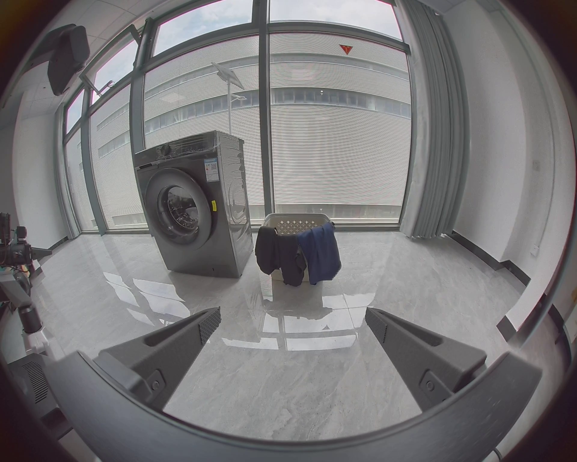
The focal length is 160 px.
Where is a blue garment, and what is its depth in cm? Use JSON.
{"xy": [317, 243], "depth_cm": 74.3}
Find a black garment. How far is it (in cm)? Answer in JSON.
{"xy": [275, 251], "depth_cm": 78.1}
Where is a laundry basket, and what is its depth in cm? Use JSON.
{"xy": [287, 223], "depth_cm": 102.5}
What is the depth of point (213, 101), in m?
1.107
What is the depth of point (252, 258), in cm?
116.3
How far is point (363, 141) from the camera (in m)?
1.286
